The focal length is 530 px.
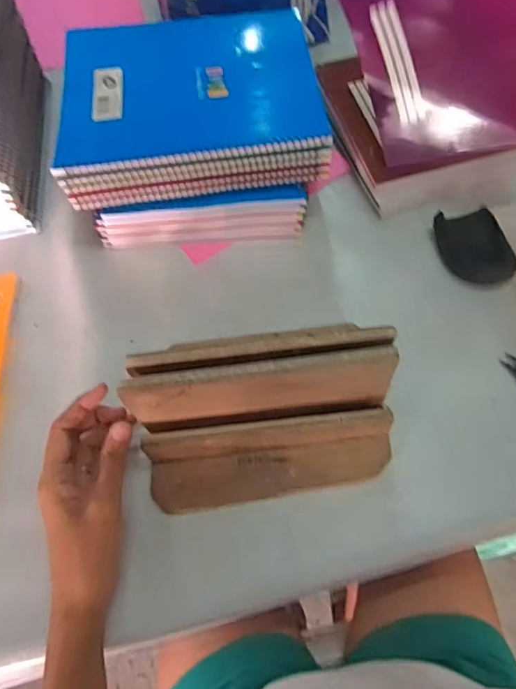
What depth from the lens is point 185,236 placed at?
0.549 meters

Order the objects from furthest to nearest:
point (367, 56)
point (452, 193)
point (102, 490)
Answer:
point (452, 193)
point (367, 56)
point (102, 490)

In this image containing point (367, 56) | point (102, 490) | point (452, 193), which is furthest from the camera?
point (452, 193)

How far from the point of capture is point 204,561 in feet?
1.470

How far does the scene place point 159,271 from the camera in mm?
549

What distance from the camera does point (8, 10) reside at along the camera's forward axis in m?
0.542

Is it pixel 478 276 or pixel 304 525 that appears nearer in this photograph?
pixel 304 525

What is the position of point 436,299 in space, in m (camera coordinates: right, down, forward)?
(0.178, -0.046, 0.515)

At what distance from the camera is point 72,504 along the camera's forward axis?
41.1 cm

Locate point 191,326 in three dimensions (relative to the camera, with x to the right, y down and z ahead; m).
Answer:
(-0.064, -0.021, 0.524)

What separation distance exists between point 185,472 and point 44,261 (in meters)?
0.270

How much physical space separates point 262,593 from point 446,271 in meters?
0.330

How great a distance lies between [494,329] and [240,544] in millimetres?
295

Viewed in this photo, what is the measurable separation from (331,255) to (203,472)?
242 millimetres

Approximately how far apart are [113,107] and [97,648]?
1.426 feet

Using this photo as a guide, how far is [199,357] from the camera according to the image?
39.1 cm

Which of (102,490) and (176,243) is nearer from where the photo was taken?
(102,490)

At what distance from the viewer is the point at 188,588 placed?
0.443 metres

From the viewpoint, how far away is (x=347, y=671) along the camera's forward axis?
486mm

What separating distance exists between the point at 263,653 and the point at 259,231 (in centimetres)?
42.1

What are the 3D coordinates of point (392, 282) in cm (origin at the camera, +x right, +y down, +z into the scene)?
(13.7, -6.5, 52.6)

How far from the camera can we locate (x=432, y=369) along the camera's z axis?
0.492m

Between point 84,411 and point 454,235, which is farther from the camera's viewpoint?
point 454,235
